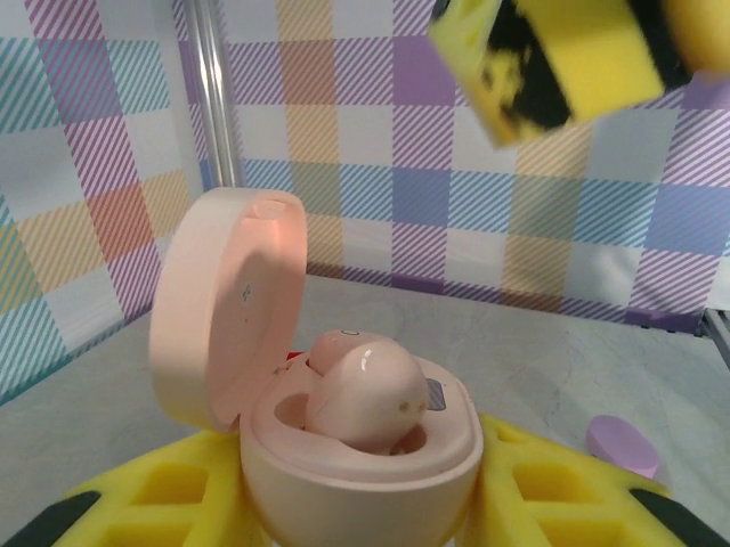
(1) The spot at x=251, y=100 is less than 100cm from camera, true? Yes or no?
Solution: yes
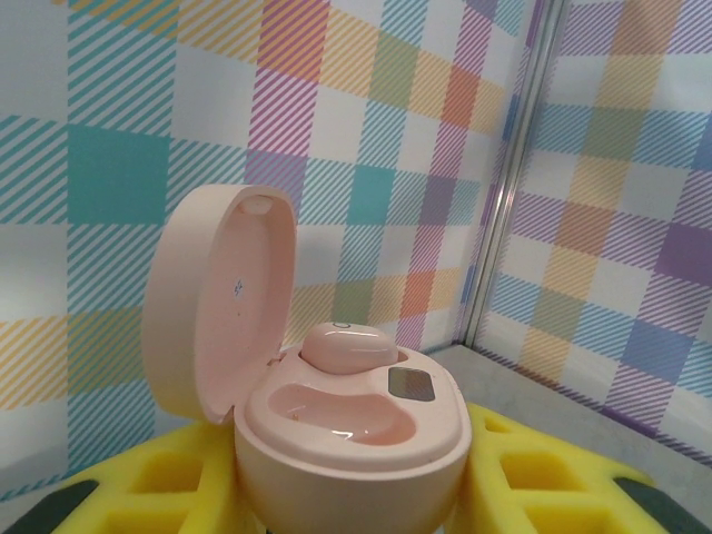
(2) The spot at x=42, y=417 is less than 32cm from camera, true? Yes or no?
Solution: no
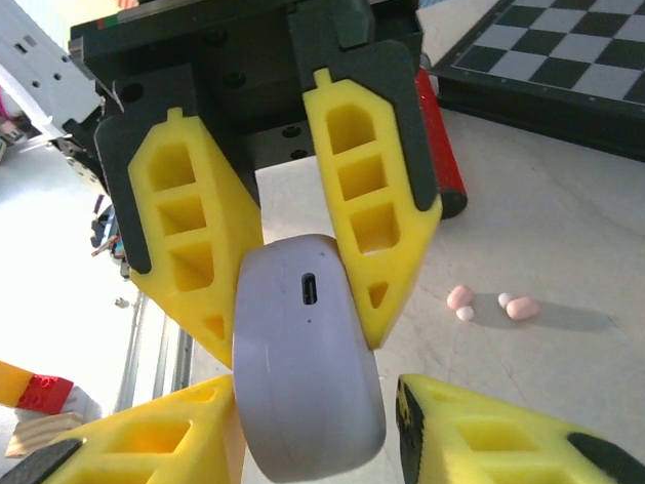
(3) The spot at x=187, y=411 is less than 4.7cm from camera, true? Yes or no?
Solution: no
